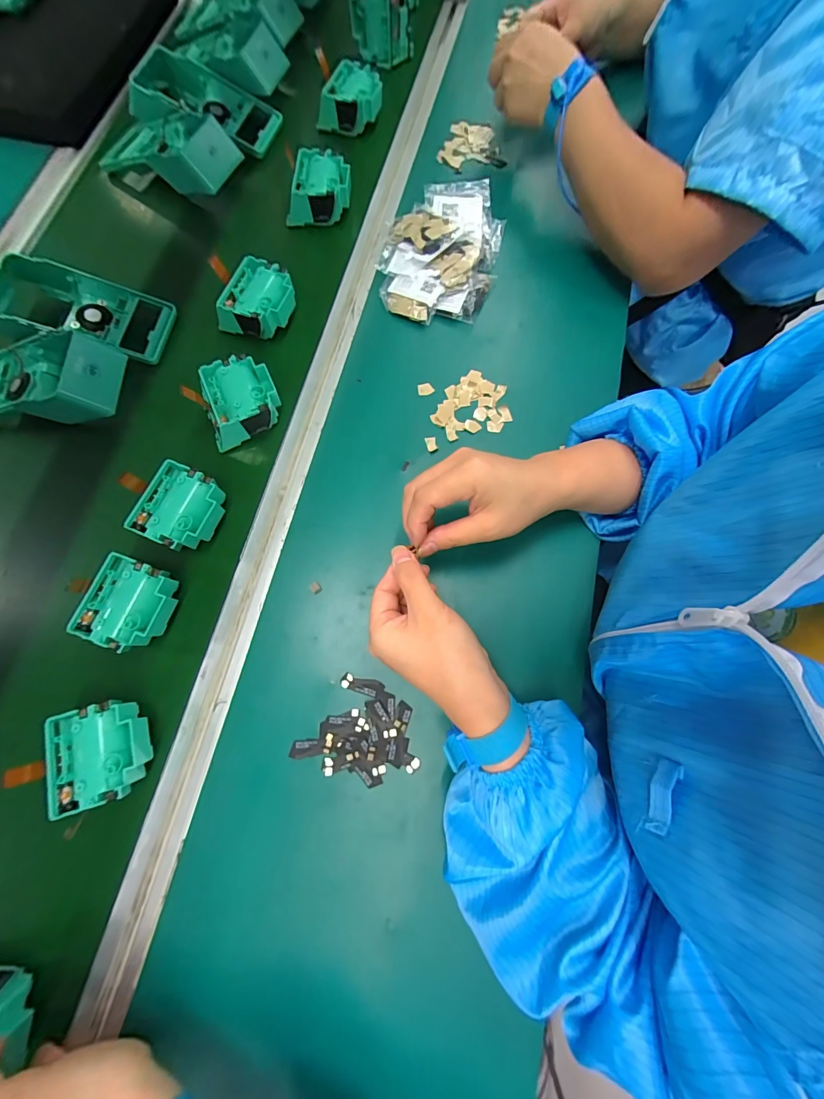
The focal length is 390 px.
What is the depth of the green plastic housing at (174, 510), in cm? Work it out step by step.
Edges: (144, 491), (217, 528)
Physical span ≈ 7.8 cm
Span in the image = √((217 − 144)² + (528 − 491)²) = 82 px
Depth = focal length × physical span ÷ span in the image = 390 × 7.8 ÷ 82 = 37.1 cm
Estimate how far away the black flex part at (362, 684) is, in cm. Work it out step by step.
Edges: (342, 677), (388, 694)
Physical span ≈ 4.3 cm
Span in the image = √((388 − 342)² + (694 − 677)²) = 49 px
Depth = focal length × physical span ÷ span in the image = 390 × 4.3 ÷ 49 = 34.2 cm
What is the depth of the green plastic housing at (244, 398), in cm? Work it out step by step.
Edges: (215, 360), (241, 445)
Physical span ≈ 9.1 cm
Span in the image = √((241 − 215)² + (445 − 360)²) = 89 px
Depth = focal length × physical span ÷ span in the image = 390 × 9.1 ÷ 89 = 39.9 cm
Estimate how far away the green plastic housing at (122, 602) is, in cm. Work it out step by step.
Edges: (144, 563), (105, 649)
Physical span ≈ 8.5 cm
Span in the image = √((144 − 105)² + (649 − 563)²) = 94 px
Depth = focal length × physical span ÷ span in the image = 390 × 8.5 ÷ 94 = 35.3 cm
